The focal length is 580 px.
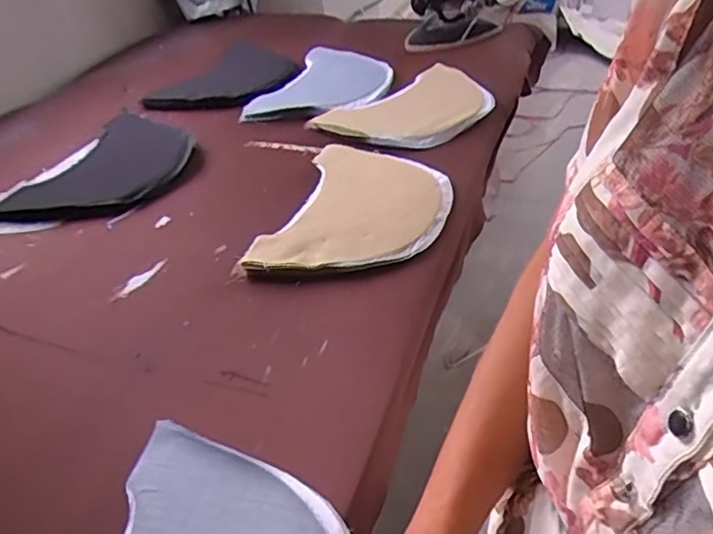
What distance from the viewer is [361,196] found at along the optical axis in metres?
0.78

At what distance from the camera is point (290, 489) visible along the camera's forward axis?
0.45 meters

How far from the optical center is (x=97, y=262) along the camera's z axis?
2.474ft

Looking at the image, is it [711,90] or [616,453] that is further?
[616,453]

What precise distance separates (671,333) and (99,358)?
0.56m

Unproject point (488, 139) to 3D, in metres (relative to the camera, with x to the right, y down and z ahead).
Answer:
(0.210, -0.202, 0.907)

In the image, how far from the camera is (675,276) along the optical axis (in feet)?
0.68

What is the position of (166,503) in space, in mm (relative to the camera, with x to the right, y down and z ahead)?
(-146, 182, 455)

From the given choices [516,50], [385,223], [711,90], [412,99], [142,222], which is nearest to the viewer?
[711,90]

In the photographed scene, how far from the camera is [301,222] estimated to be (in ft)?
2.43

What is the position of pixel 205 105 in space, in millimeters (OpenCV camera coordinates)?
(-278, -298, 1084)

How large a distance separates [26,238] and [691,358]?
82.8 cm

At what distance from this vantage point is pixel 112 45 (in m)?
1.24

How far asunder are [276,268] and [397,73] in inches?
23.44

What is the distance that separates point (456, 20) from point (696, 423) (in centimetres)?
116.6

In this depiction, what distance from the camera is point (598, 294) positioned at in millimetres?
236

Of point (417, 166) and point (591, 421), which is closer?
point (591, 421)

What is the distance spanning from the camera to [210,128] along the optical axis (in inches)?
40.28

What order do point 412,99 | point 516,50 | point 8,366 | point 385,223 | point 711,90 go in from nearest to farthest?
point 711,90 → point 8,366 → point 385,223 → point 412,99 → point 516,50

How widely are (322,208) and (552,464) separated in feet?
1.71

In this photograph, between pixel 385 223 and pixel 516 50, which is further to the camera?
pixel 516 50

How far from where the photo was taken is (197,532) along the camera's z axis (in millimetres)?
433

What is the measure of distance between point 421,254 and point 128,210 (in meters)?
0.42
